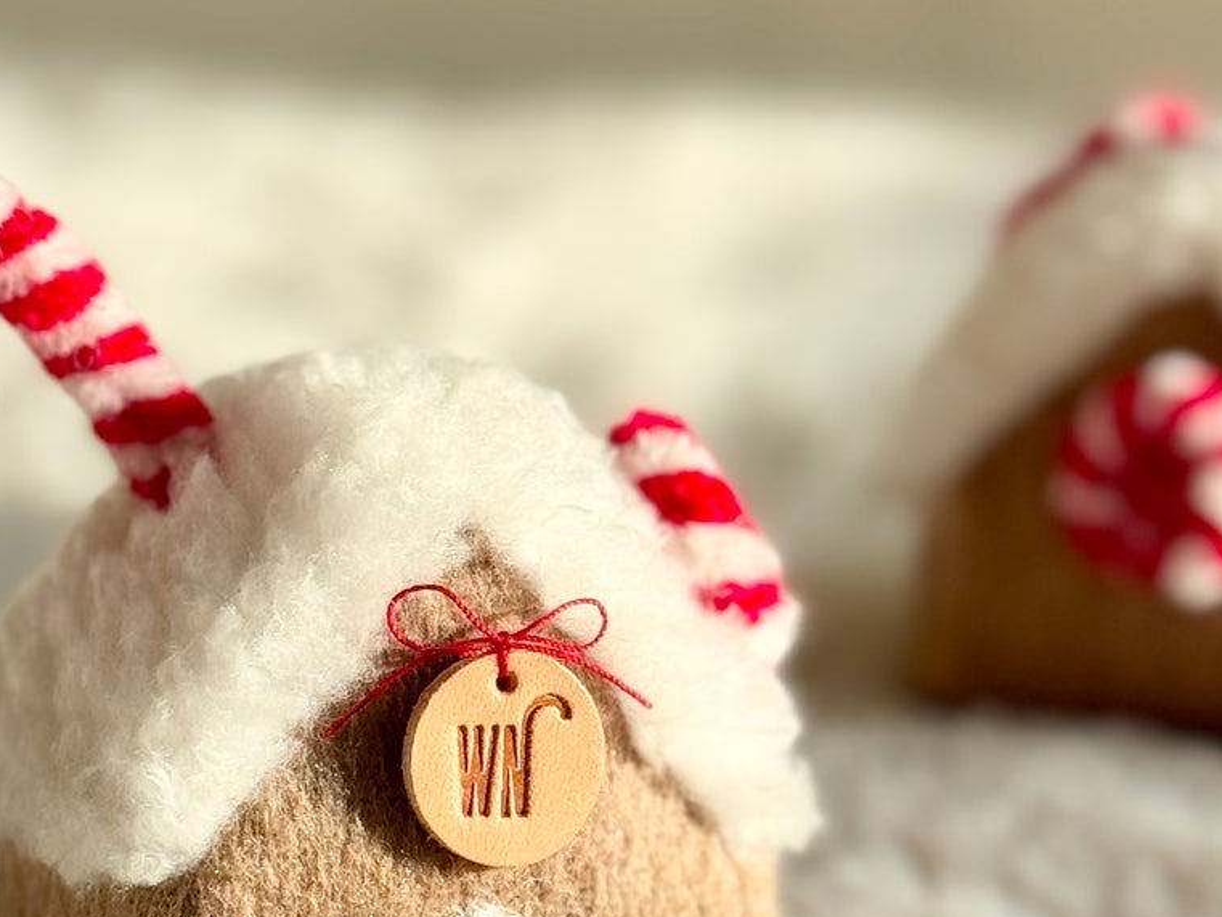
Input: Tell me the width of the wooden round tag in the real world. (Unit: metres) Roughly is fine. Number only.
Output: 0.02
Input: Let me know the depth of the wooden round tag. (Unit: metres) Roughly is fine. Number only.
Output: 0.49
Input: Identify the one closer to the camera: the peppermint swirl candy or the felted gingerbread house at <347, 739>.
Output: felted gingerbread house
